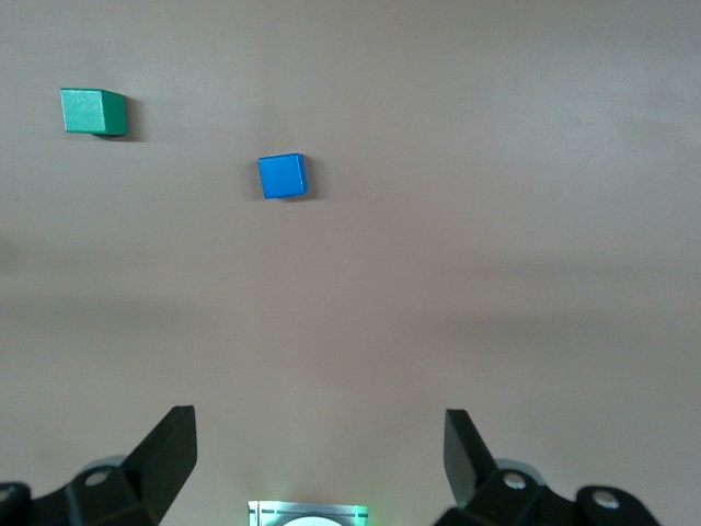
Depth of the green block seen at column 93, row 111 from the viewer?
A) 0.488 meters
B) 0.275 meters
A) 0.488 meters
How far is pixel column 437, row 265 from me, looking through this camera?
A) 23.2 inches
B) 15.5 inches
A) 23.2 inches
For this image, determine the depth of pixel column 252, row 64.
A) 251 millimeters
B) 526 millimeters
B) 526 millimeters
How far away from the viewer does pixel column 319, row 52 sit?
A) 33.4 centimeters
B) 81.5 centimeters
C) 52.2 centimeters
C) 52.2 centimeters
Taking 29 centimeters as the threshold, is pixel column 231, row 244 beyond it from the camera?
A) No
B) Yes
B) Yes
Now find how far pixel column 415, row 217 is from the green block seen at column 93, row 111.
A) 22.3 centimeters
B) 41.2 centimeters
B) 41.2 centimeters
